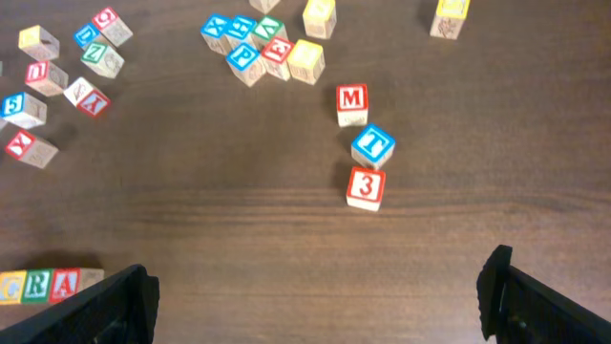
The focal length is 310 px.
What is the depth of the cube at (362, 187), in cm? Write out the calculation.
Physical size ≈ 3.0 cm
Edge pixels: (349, 185), (383, 192)
Size in the image = √((383 - 349)² + (192 - 185)²) = 35 px
Distance = focal length × physical size / size in the image = 310 × 3.0 / 35 = 26.6 cm
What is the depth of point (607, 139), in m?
0.29
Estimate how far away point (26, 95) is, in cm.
38.6
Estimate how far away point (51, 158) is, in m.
0.38
